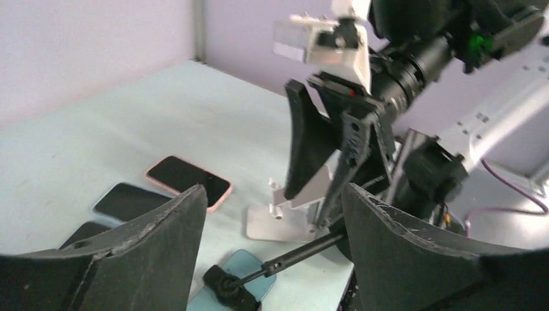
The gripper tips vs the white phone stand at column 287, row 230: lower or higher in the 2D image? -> higher
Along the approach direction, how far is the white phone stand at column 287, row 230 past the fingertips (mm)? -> 114
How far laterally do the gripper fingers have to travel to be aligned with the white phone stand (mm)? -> right by 20
